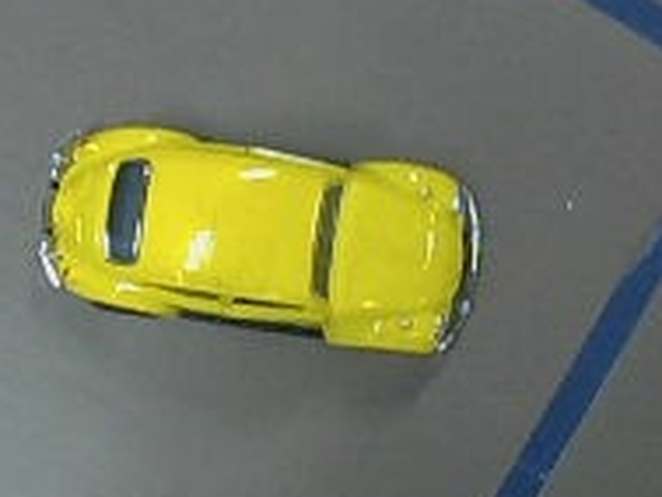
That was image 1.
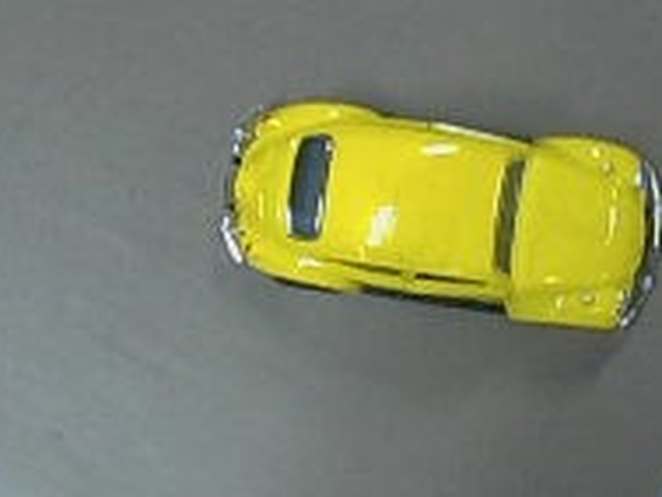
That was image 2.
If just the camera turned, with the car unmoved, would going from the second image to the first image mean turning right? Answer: yes
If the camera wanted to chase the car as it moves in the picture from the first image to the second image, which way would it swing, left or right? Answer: right
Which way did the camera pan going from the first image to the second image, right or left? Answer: left
